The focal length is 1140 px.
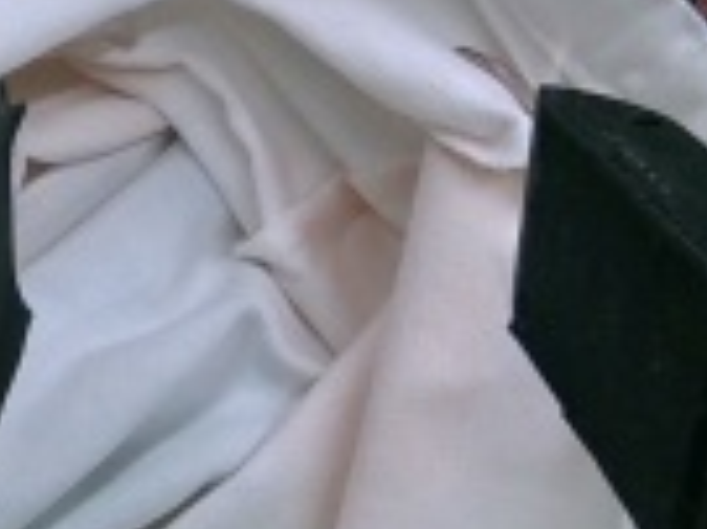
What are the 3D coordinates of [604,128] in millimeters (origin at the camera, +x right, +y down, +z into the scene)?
(22, -12, 102)

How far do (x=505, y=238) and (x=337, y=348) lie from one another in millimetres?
49

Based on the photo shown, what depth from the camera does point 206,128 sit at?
255 mm

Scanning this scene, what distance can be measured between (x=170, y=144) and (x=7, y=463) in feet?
0.298

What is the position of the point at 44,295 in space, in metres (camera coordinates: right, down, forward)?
(-0.064, 0.007, 0.231)

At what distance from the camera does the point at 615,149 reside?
3.88 inches

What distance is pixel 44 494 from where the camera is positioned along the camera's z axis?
0.204 m

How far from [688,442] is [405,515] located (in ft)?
0.447

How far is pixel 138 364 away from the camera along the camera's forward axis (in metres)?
0.227

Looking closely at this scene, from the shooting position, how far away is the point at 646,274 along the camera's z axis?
0.090 metres

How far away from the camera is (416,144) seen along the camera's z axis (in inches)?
9.28

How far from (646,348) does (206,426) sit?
14.9 centimetres

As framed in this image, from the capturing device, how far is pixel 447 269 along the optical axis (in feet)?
0.726

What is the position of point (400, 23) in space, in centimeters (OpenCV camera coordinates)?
(0.9, -4.9, 23.2)

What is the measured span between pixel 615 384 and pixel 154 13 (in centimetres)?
17.8

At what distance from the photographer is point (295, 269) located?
254 millimetres

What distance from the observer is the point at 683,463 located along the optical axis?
87 millimetres
